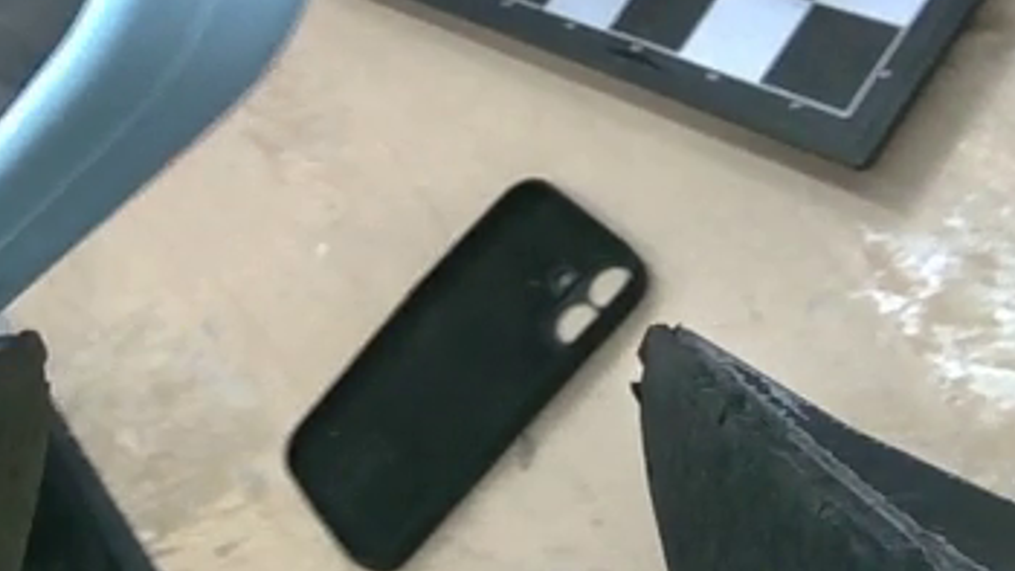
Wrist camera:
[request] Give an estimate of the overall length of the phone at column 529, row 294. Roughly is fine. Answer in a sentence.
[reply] Physically, the phone at column 529, row 294 is about 151mm in length.
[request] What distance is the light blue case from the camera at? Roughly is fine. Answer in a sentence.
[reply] Along the camera's viewing axis, the light blue case is 73mm out.
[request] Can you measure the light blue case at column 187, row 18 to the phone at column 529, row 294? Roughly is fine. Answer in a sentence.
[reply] The distance from the light blue case at column 187, row 18 to the phone at column 529, row 294 is 404mm.
